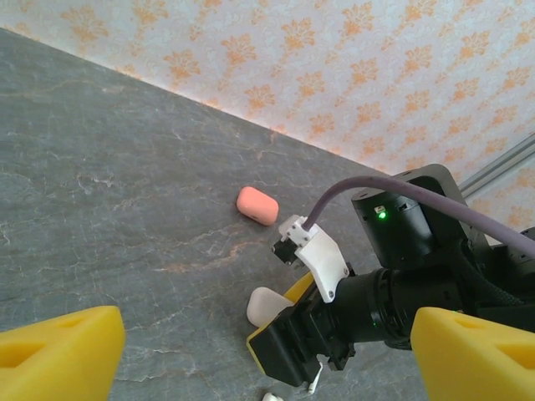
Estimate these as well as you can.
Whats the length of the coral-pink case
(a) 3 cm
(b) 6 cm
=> (b) 6 cm
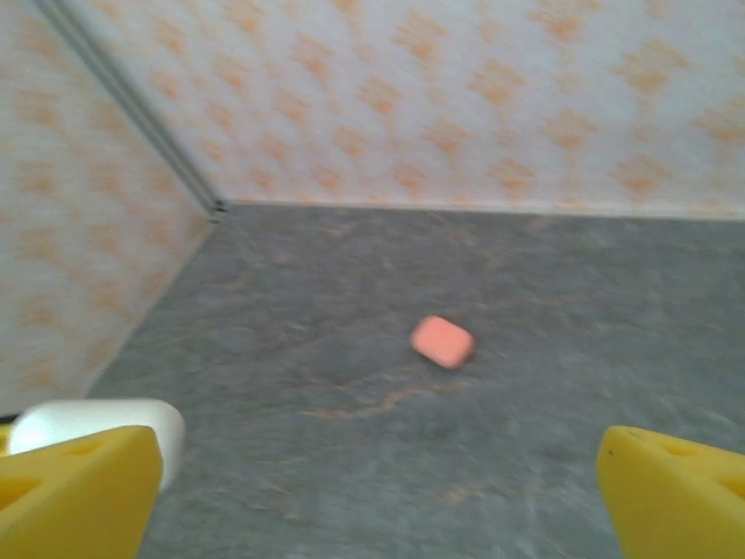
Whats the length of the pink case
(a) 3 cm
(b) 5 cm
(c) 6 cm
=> (c) 6 cm
